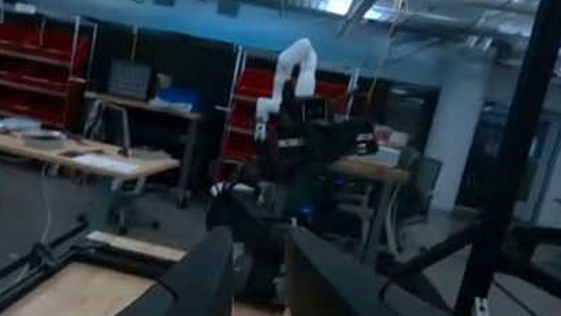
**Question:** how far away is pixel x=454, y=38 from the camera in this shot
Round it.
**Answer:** 500 cm

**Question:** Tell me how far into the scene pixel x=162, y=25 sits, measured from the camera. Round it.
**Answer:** 487 cm

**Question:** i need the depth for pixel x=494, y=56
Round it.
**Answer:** 499 cm

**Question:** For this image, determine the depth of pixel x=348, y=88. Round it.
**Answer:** 464 cm

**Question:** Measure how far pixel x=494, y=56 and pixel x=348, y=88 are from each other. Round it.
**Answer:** 164 cm

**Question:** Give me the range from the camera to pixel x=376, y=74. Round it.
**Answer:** 501 cm

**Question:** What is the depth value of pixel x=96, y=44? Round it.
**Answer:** 438 cm

